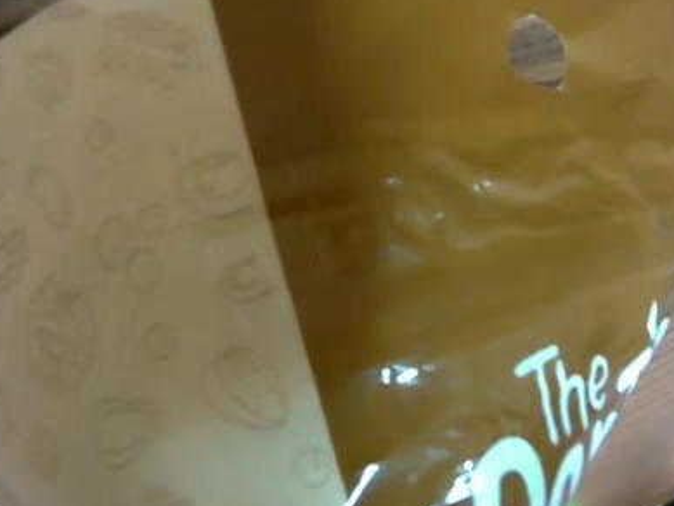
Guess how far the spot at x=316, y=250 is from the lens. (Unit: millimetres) 58 mm.
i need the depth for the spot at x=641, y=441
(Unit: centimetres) 36 cm.
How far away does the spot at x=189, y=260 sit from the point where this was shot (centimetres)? 6 cm.
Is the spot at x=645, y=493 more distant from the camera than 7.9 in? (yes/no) Yes.
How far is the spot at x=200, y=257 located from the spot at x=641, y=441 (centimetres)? 39 cm.
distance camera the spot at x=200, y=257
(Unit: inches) 2 in.
